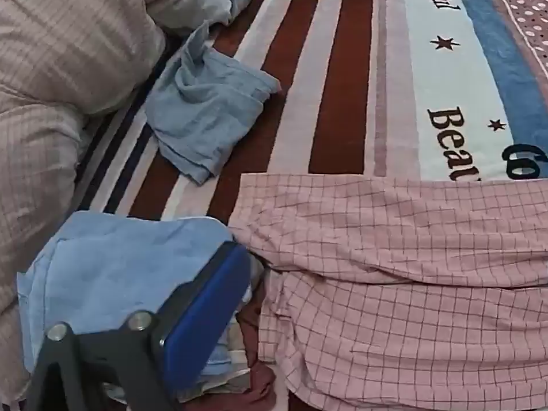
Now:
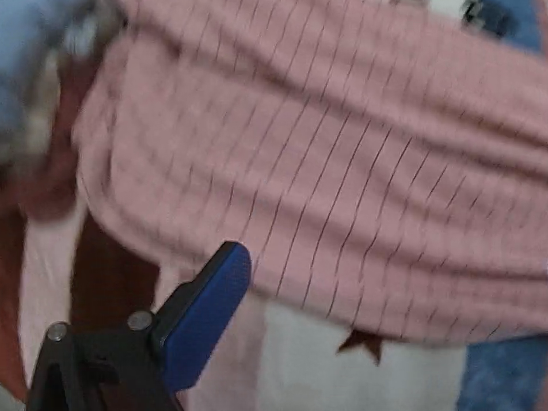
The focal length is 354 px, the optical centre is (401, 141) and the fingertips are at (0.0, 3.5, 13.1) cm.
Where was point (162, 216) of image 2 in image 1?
[356, 388]
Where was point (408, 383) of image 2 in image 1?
out of view
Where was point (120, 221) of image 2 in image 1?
[327, 400]
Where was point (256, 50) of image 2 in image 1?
[381, 266]
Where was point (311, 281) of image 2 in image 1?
[466, 395]
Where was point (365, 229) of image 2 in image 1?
[491, 355]
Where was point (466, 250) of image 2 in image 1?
out of view
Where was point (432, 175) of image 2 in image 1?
[522, 305]
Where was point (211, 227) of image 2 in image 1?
[393, 384]
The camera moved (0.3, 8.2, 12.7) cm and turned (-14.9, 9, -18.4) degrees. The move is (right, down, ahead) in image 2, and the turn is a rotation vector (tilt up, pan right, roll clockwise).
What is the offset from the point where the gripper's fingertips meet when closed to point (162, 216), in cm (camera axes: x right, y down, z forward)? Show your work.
Match in image 1: (356, 388)
Lens distortion: too large to triangulate
Depth by eye ≈ 18.2 cm
Right of the camera ≈ -15.1 cm
Down from the camera ≈ 4.7 cm
From the fingertips = (right, down, depth) - fingertips = (-15.1, 4.7, 18.2) - (0.0, 3.5, 13.1) = (-15.1, 1.2, 5.1) cm
Between the fingers? no
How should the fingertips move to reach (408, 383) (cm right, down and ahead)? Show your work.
Match in image 1: out of view, so can't triangulate
Depth by eye ≈ 19.9 cm
Right of the camera ≈ 0.5 cm
Down from the camera ≈ 16.4 cm
From the fingertips = (right, down, depth) - fingertips = (0.5, 16.4, 19.9) - (0.0, 3.5, 13.1) = (0.5, 12.9, 6.8) cm
Between the fingers? no
